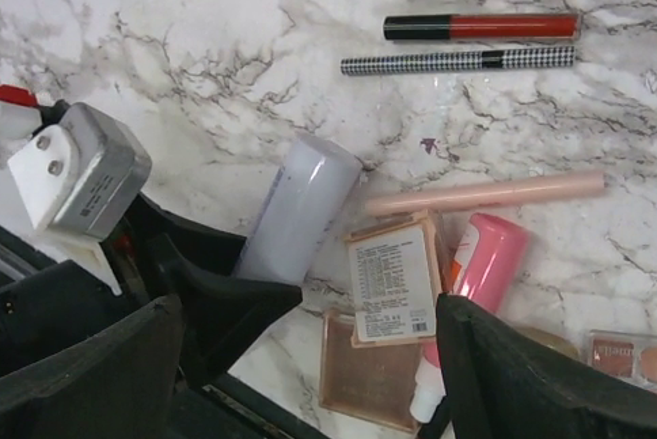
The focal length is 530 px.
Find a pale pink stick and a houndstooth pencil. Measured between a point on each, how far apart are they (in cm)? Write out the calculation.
Pale pink stick: at (588, 182), depth: about 26.8 cm
Houndstooth pencil: at (561, 56), depth: about 26.8 cm
Gap in the image plane: about 6.5 cm
Depth gap = 26.8 - 26.8 = 0.0 cm
Distance = sqrt(gap in the image plane^2 + depth gap^2) = sqrt(6.5^2 + 0.0^2) = 6.5 cm
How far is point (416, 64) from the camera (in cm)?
30.2
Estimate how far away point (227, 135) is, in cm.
37.4
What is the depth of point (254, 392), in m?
0.40
